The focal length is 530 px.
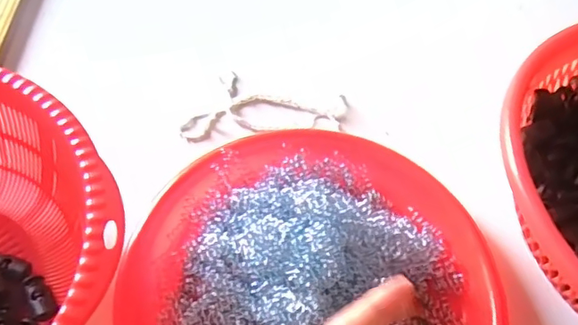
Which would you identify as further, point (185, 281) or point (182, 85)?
point (182, 85)

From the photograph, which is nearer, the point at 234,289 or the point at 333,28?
the point at 234,289

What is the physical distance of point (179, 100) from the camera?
16.52 inches

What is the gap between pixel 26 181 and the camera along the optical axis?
347 millimetres

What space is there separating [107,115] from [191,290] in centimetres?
15.9

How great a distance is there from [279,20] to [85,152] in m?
0.25

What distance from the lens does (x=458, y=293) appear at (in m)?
0.34

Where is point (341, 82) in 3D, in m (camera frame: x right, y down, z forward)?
(0.043, -0.066, 0.437)

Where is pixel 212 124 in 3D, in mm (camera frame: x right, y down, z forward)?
(-59, -29, 407)

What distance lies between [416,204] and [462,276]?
2.25 inches

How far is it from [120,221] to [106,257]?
0.02 meters

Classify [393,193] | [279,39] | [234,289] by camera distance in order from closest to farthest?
[234,289], [393,193], [279,39]

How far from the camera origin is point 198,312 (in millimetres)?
307

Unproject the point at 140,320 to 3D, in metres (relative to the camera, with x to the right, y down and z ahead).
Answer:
(-0.086, 0.091, 0.303)

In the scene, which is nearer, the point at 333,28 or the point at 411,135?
the point at 411,135

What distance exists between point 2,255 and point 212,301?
135mm

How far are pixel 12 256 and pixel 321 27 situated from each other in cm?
30.5

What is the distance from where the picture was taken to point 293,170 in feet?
1.19

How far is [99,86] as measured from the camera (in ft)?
1.40

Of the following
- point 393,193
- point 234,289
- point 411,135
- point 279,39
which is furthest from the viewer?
point 279,39

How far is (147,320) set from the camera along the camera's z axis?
0.31 m

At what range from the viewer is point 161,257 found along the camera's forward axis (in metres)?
0.33

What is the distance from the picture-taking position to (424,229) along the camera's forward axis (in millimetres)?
359
